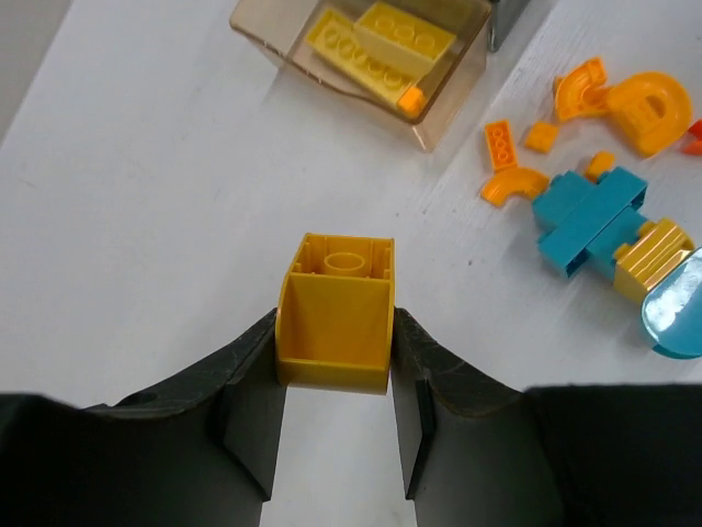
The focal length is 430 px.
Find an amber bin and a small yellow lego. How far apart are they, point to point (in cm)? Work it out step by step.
Amber bin: pixel (276, 24), depth ≈ 32.4 cm
Small yellow lego: pixel (542, 136), depth ≈ 28.0 cm
Offset across the image ≈ 20.7 cm
Depth offset = 32.4 - 28.0 = 4.4 cm
Distance = √(offset across the image² + depth offset²) = √(20.7² + 4.4²) = 21.2 cm
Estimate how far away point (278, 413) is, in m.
0.124
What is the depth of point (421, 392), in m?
0.077
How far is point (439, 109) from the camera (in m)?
0.266
